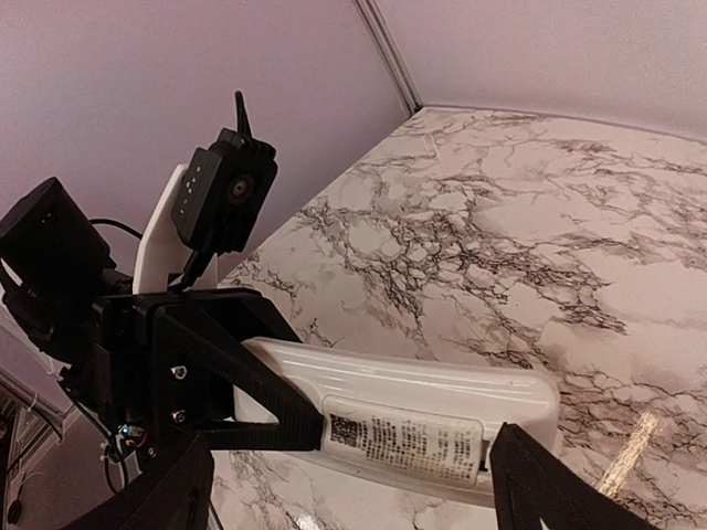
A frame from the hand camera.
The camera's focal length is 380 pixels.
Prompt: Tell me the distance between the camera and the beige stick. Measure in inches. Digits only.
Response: 7.5

